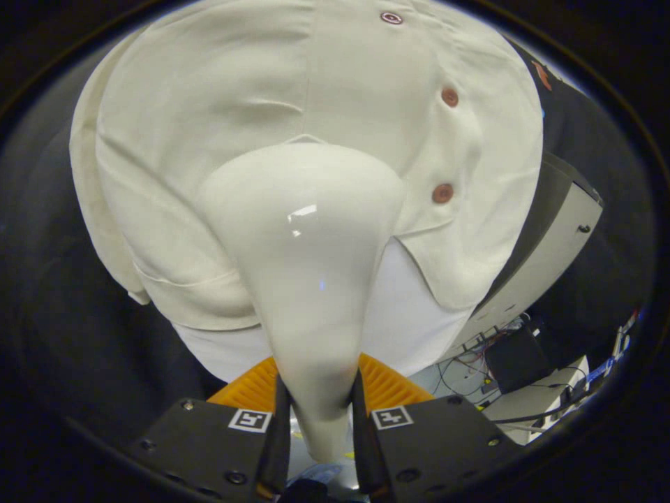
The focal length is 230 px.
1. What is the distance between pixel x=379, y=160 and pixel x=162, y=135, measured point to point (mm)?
120 mm.
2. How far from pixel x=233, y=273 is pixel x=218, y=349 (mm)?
114 mm.
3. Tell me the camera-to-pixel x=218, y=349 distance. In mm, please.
185 mm.
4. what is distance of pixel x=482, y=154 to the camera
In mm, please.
123 mm.
